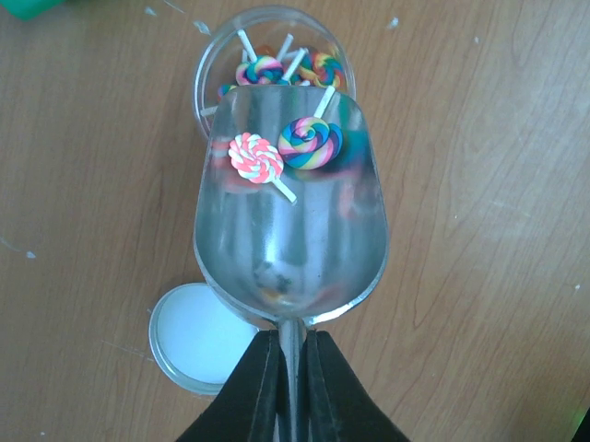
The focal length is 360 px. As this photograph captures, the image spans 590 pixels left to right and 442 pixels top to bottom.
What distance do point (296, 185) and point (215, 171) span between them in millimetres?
28

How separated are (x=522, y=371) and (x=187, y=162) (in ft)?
0.875

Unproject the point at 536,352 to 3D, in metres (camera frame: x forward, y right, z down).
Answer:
(0.234, 0.161, 0.085)

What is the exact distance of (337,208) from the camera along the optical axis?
121 millimetres

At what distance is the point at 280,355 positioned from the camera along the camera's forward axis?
8.2cm

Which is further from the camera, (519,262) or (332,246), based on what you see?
(519,262)

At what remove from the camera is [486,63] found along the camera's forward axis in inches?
8.38

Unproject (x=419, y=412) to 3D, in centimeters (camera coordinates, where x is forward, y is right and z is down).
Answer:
(25.2, 9.1, 13.4)

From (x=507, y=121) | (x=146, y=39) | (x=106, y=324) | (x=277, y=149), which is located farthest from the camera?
(x=106, y=324)

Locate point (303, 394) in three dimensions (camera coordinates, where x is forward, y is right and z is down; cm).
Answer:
(7.6, 0.3, 3.6)

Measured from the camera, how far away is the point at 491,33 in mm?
210

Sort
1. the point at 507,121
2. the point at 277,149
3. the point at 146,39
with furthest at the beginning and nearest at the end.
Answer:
the point at 146,39 > the point at 507,121 > the point at 277,149

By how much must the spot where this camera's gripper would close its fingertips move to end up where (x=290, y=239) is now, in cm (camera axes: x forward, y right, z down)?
(2.3, -0.1, -2.9)

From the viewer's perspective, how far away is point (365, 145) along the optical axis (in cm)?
13.1

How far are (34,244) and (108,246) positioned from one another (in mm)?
65

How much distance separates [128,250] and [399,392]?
222 millimetres

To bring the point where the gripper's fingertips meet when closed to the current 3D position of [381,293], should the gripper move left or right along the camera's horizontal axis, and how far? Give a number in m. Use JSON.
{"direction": "right", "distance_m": 0.060}

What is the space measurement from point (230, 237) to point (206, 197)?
0.015 metres

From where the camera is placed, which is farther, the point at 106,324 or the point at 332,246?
the point at 106,324

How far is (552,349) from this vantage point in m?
0.232

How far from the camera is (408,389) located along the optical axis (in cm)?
25.1

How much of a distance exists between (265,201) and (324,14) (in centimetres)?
16.0

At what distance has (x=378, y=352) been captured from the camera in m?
0.250

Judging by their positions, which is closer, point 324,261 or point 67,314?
point 324,261

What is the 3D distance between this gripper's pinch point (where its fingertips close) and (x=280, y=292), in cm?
1.9

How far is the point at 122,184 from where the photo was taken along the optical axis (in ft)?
0.857

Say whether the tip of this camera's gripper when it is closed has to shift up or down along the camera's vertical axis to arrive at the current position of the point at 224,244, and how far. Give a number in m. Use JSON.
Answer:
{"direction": "up", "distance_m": 0.028}
